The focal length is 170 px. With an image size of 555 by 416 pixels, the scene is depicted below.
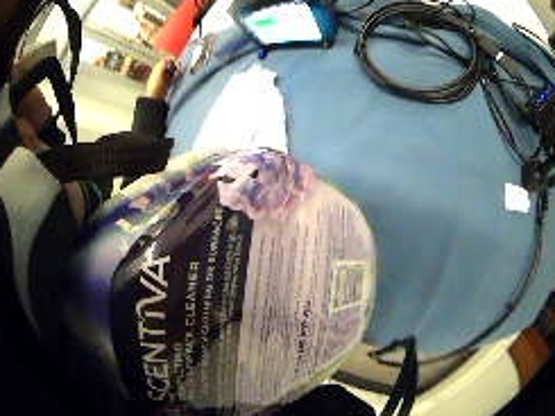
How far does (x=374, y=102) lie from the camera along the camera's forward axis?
13.4cm

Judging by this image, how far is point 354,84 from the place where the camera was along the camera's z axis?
0.468 ft

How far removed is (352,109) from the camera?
147 mm

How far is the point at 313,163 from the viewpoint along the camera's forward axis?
172mm

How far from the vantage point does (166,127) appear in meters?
0.370

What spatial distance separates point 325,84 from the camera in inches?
6.31

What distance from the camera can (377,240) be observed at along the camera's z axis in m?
0.146

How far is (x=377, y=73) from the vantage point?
0.120m
